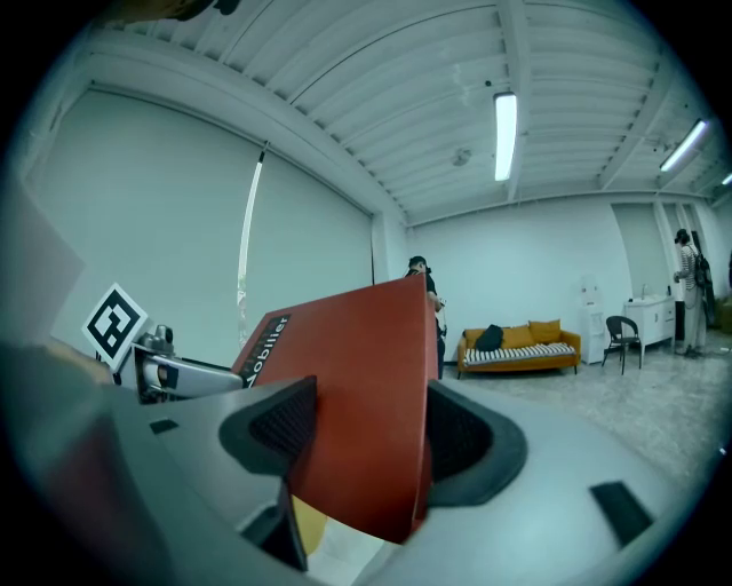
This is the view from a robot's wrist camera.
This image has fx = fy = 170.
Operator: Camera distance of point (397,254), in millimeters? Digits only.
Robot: 2793
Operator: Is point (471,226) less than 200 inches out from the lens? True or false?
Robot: true
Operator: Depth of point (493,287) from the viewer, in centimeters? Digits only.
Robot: 253.3
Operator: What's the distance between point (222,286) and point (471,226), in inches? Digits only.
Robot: 140.1
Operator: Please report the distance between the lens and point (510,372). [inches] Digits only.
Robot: 78.0
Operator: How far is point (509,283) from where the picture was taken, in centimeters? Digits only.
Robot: 240.1
